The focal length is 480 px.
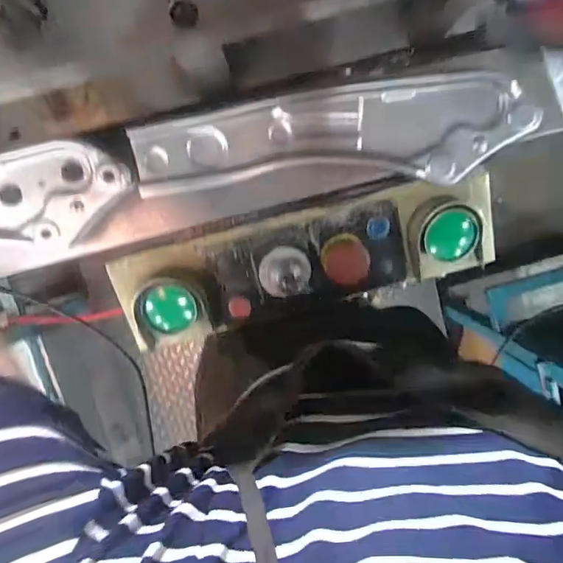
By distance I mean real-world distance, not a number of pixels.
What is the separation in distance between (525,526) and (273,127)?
435 mm

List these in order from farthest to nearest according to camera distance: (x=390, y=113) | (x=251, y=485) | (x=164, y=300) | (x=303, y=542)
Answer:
(x=164, y=300) > (x=390, y=113) > (x=251, y=485) > (x=303, y=542)

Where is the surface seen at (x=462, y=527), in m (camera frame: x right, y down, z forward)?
(0.081, 0.111, 0.214)

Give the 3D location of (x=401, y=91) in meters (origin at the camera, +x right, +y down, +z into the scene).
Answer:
(0.129, -0.203, 0.510)

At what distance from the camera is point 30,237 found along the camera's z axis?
540 mm

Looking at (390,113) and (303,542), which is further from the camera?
(390,113)

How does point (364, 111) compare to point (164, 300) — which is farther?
point (164, 300)

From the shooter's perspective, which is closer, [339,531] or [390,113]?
[339,531]

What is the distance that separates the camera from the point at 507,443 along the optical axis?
0.857 feet

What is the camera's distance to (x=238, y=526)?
8.63 inches

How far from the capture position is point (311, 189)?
0.58 meters

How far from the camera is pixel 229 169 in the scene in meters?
0.54

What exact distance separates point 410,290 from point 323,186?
0.86 meters

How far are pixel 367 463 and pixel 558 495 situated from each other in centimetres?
9.3

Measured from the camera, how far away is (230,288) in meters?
0.64

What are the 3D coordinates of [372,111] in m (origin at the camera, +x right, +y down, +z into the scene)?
(0.099, -0.184, 0.516)

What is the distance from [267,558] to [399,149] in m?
0.43

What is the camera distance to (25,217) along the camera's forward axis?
537 mm

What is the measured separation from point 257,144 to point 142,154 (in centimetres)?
12.8

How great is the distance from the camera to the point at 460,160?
52.5 cm

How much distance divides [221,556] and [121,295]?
472 mm

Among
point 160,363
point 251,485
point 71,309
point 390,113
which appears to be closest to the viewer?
point 251,485

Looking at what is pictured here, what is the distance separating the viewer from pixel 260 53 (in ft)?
1.77
